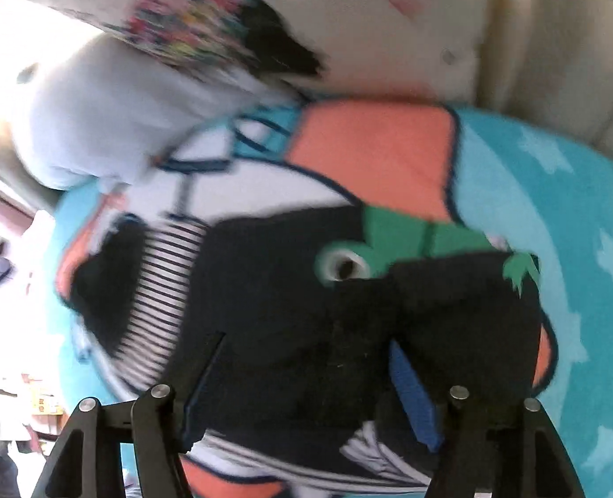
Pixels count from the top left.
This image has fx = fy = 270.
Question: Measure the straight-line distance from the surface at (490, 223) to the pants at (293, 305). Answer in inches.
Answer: 5.4

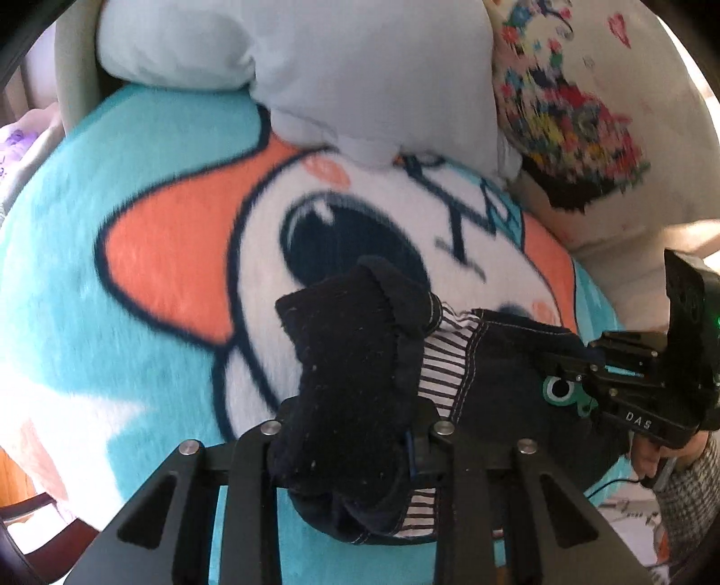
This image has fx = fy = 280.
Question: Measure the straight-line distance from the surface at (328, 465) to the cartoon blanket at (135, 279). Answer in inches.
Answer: 4.9

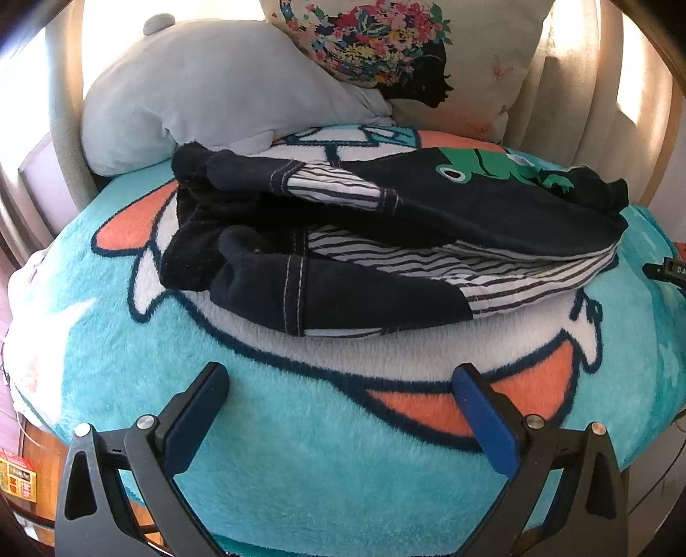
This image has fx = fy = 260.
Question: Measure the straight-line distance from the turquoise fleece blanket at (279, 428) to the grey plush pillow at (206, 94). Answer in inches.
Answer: 11.4

